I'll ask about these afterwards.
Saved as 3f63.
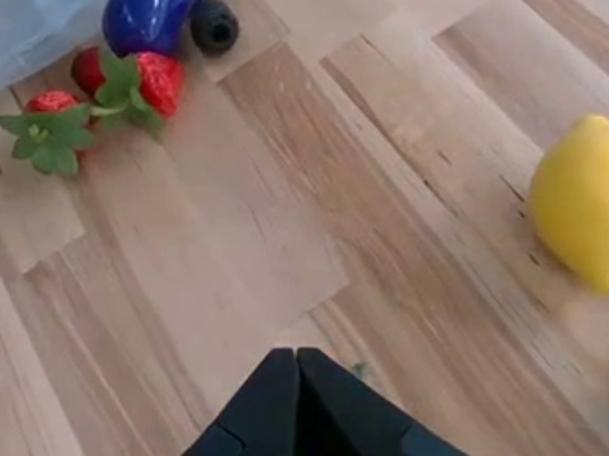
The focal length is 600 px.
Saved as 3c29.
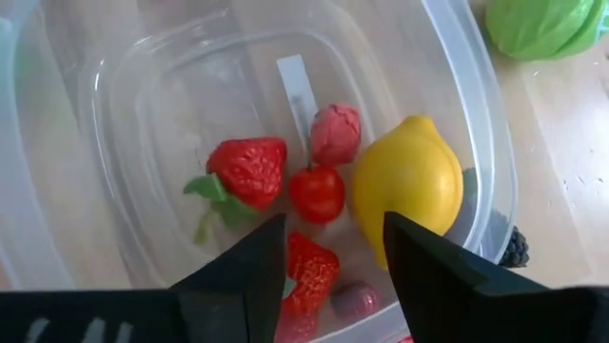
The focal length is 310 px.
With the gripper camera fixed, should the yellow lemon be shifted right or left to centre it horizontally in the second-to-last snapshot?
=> Left
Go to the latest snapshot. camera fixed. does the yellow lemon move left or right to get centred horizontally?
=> Left
